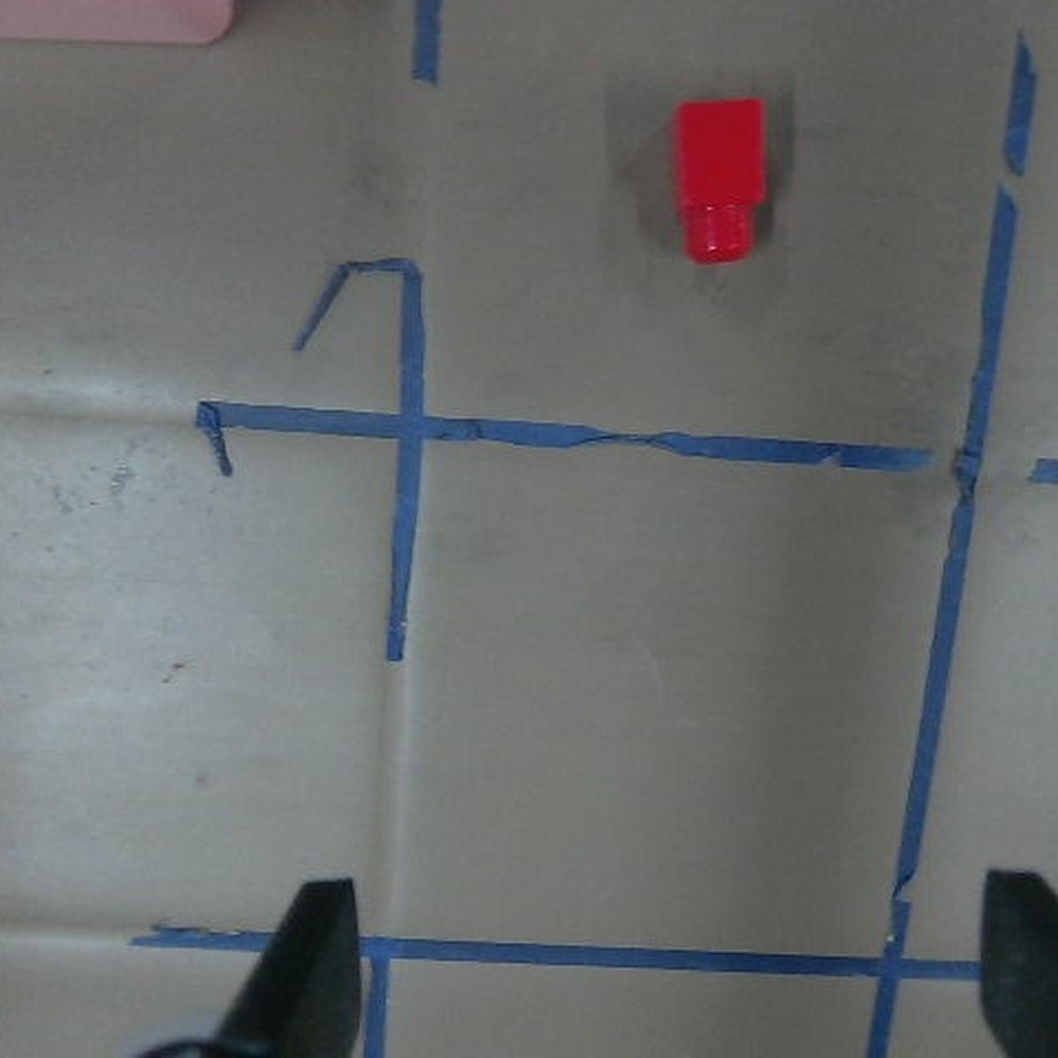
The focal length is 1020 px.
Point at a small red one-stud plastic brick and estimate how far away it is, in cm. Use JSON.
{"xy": [719, 131], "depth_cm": 37.8}
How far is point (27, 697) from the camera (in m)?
0.440
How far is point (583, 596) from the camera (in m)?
0.442
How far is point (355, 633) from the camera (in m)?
0.441
